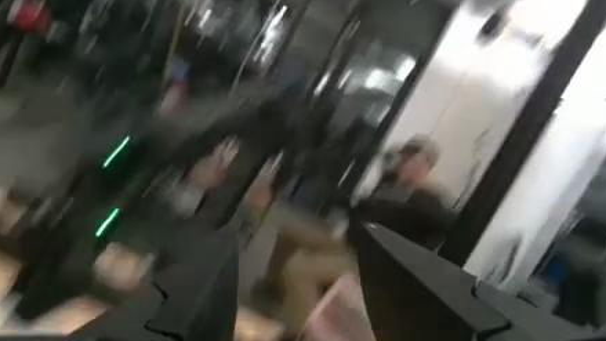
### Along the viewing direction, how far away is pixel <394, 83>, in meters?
4.38 m

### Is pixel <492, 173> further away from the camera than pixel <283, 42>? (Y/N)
N

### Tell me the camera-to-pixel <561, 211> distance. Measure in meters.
4.02 m

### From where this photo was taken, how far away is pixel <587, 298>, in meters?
4.00 m

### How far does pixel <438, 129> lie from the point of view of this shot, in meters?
4.25 m

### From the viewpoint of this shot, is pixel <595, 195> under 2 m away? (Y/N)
N

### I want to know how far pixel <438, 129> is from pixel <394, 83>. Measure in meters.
0.60 m

